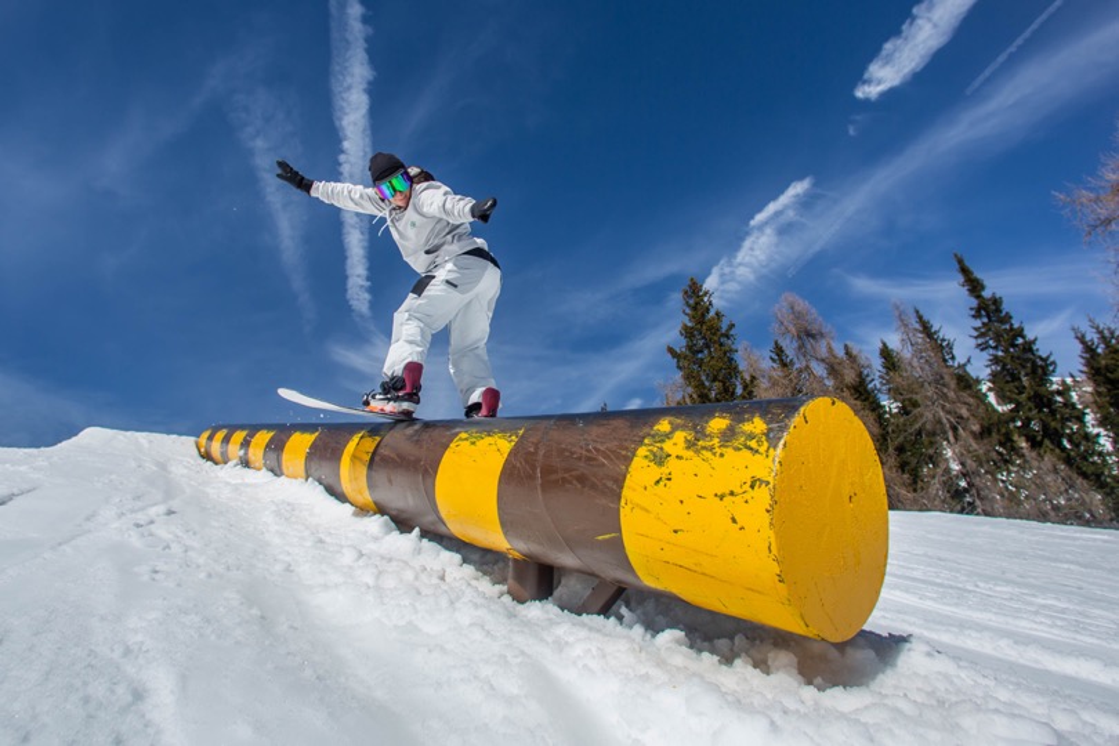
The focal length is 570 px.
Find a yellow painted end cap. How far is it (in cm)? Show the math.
Position in the image: (830, 520)
Endpoints: (825, 398), (836, 641)
Size in pixels = sqrt((836 - 825)^2 + (641 - 398)^2) = 243 px
Actual size ≈ 61.5 cm
Depth = focal length * actual size / size in pixels = 570 * 61.5 / 243 = 144.3 cm
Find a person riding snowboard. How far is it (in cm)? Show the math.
Position in the image: (440, 283)
Endpoints: (387, 154), (470, 416)
Size in pixels = sqrt((470 - 387)^2 + (416 - 154)^2) = 275 px
Actual size ≈ 166.4 cm
Depth = focal length * actual size / size in pixels = 570 * 166.4 / 275 = 344.9 cm
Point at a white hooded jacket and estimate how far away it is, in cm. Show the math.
Position in the image: (413, 223)
Endpoints: (312, 185), (486, 247)
Size in pixels = sqrt((486 - 312)^2 + (247 - 185)^2) = 185 px
Actual size ≈ 113.9 cm
Depth = focal length * actual size / size in pixels = 570 * 113.9 / 185 = 350.9 cm
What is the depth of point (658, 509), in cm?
148.0
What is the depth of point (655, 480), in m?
1.50
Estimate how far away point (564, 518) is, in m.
1.65
